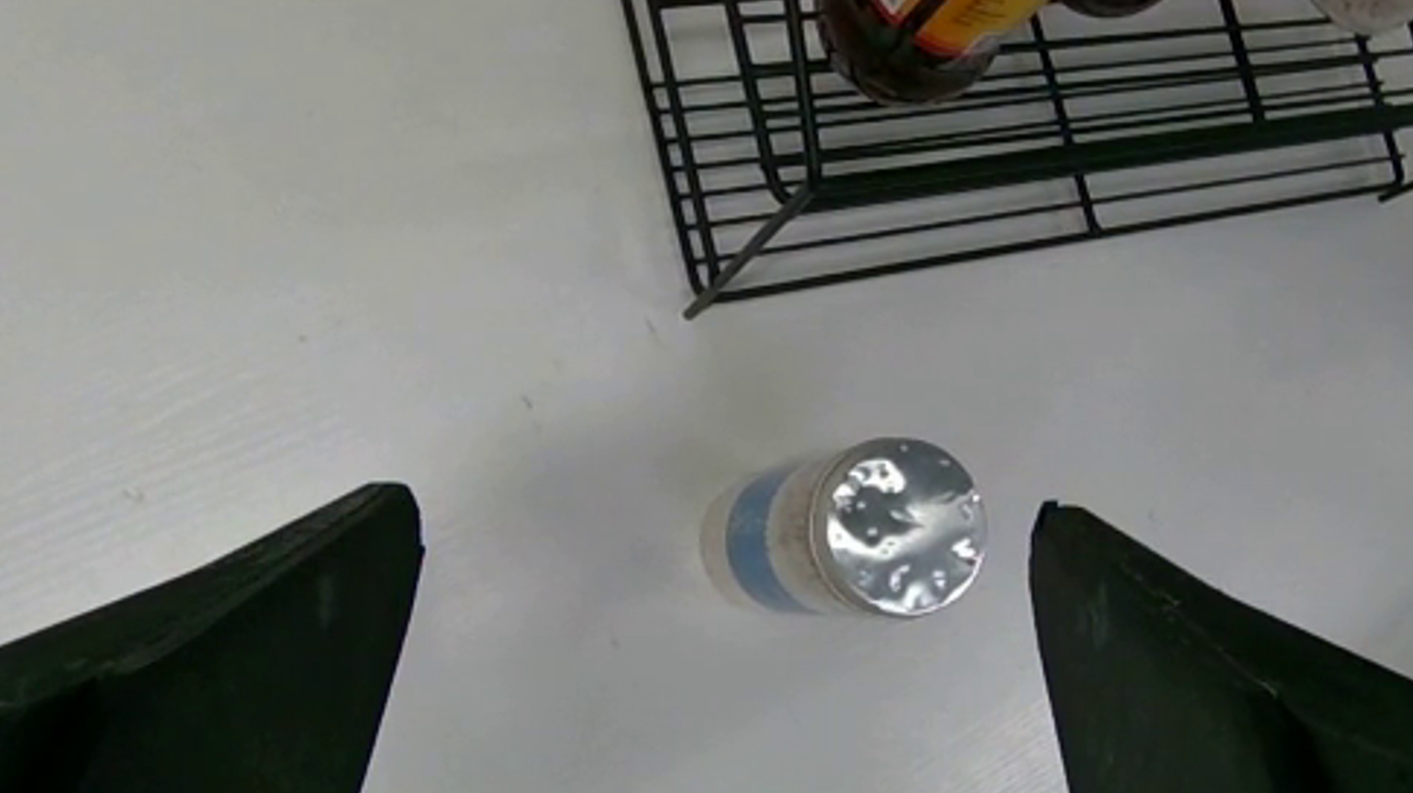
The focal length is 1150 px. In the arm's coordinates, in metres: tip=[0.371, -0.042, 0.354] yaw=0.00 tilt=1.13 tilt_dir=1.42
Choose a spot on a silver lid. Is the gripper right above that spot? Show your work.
Silver lid: at (895, 532)
Going straight down, the gripper lands at: (504, 606)
Offset right in the image ≈ 0.110 m
Offset up in the image ≈ 0.021 m
Image right, in the arm's axes = (cos(yaw), sin(yaw)) = (cos(0.00), sin(0.00)) = (1.000, 0.000)
Image up, in the arm's axes = (-sin(yaw), cos(yaw)) = (0.000, 1.000)
Move = offset right * image right + offset up * image up = 0.110 * (1.000, 0.000) + 0.021 * (0.000, 1.000) = (0.110, 0.021) m
New position = tip + move = (0.371, -0.042) + (0.110, 0.021) = (0.481, -0.021) m
Length of the move = sqrt(0.110^2 + 0.021^2) = 0.112 m
Lined up (within 0.02 m)? 0.112 >= 0.02, so no
